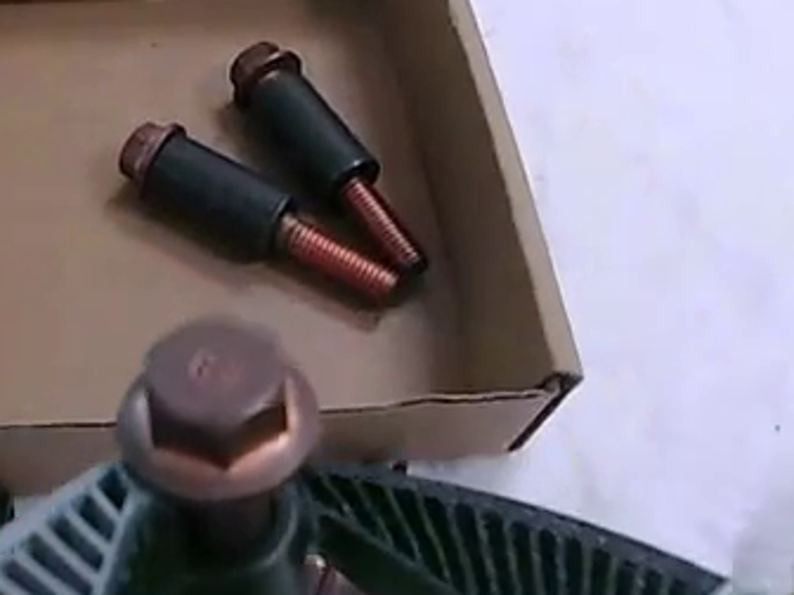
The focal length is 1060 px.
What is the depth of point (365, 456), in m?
0.23
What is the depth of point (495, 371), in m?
0.23
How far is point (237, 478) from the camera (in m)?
0.11
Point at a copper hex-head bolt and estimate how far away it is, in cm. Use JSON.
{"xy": [339, 168], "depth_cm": 25.5}
